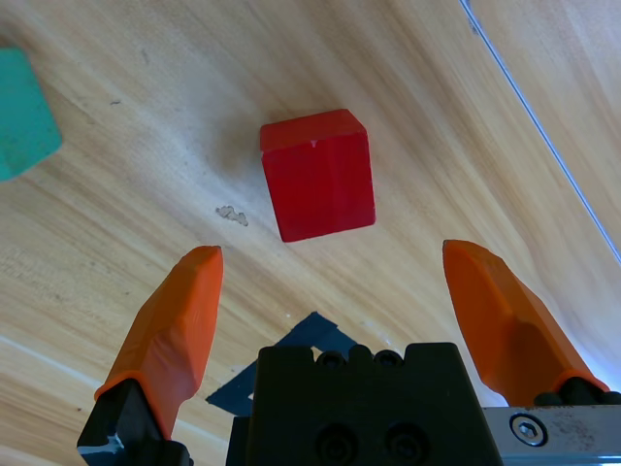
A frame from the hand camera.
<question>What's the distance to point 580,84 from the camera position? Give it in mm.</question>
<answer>179 mm</answer>
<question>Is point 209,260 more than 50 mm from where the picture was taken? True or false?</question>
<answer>true</answer>
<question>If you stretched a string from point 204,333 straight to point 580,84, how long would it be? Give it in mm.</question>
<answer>201 mm</answer>
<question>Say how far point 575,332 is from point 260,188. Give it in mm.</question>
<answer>243 mm</answer>
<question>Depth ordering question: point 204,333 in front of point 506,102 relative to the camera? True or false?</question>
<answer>true</answer>
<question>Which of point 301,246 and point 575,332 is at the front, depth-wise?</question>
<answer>point 301,246</answer>
